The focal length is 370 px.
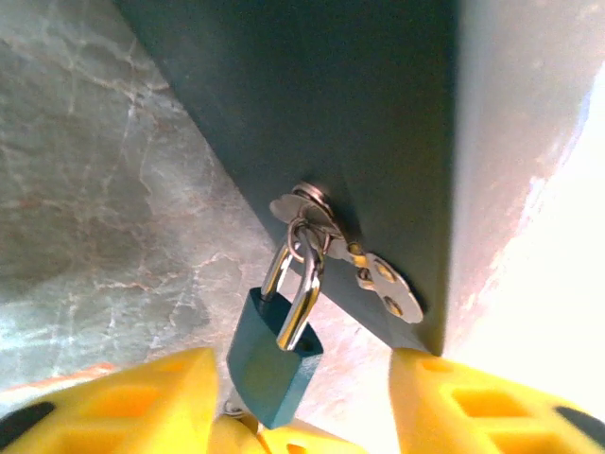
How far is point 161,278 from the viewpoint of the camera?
0.11 meters

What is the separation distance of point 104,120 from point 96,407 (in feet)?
0.19

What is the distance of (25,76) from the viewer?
6.8 centimetres

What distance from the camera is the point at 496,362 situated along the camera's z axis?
584 mm

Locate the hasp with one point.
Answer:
[378, 279]

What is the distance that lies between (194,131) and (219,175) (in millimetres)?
16

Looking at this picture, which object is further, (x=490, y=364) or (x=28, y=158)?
(x=490, y=364)

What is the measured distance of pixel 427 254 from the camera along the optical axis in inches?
2.42

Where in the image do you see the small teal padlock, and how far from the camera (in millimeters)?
(272, 363), 90 millimeters

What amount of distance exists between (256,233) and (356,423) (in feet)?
1.18

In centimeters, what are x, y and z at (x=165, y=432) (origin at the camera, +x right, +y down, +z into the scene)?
(-2.2, 3.4, 6.1)

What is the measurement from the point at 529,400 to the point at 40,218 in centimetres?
10.5

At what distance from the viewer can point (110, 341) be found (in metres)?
0.11

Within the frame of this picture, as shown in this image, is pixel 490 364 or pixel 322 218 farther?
pixel 490 364

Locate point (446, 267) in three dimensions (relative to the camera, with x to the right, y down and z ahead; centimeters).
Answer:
(2.4, 0.6, 6.1)

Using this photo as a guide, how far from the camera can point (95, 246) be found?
3.70 inches

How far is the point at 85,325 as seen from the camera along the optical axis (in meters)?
0.10

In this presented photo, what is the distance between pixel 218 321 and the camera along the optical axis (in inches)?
5.71

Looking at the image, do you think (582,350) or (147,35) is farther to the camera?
(582,350)
